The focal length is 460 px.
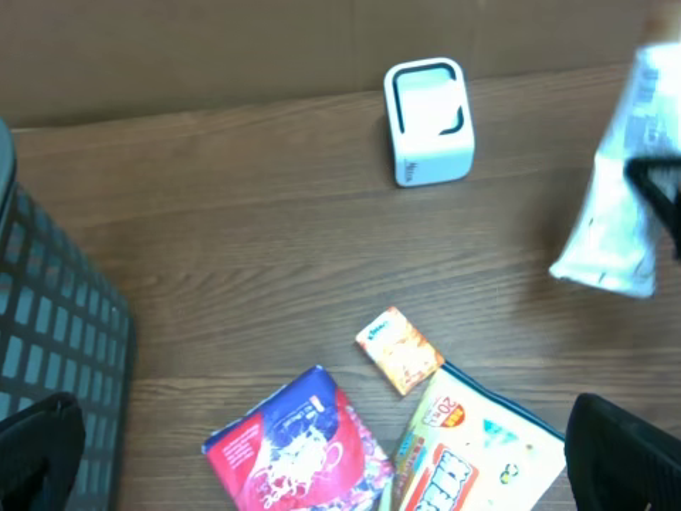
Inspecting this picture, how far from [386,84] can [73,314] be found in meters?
0.40

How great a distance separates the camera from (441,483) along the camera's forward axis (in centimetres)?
39.9

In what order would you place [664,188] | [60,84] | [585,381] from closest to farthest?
[664,188]
[585,381]
[60,84]

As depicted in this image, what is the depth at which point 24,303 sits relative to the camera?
30.3cm

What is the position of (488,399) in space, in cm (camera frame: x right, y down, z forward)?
(13.5, 13.2, 42.9)

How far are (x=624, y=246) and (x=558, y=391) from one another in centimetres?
16.4

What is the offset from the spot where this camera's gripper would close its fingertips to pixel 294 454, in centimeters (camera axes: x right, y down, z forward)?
(-3.4, 13.9, 30.2)

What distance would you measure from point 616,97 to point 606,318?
30.0 centimetres

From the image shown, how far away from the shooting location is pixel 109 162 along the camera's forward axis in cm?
62.3

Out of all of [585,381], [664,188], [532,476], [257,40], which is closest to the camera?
[664,188]

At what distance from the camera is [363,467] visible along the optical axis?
15.60 inches

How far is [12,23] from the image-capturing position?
0.53 m

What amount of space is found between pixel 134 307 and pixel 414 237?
0.34 metres

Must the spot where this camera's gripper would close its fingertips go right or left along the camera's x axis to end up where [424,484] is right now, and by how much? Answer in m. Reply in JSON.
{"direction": "right", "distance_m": 0.079}

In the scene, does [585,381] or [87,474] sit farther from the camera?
[585,381]

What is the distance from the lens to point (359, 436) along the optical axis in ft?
1.33

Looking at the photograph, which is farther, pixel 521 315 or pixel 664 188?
pixel 521 315

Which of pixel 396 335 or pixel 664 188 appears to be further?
pixel 396 335

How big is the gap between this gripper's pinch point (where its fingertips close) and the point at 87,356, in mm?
358

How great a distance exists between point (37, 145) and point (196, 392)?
1.491ft

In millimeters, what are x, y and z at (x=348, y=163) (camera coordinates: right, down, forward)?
(9, -117, 590)

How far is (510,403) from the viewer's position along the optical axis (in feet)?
1.42

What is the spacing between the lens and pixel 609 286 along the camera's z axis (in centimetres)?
39.0

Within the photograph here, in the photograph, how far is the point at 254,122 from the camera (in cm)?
63.1

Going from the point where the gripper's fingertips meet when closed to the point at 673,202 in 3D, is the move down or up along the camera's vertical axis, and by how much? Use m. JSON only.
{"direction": "up", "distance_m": 0.072}

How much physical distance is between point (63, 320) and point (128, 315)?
135 mm

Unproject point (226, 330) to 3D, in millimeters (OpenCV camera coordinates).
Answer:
(-128, 83, 508)
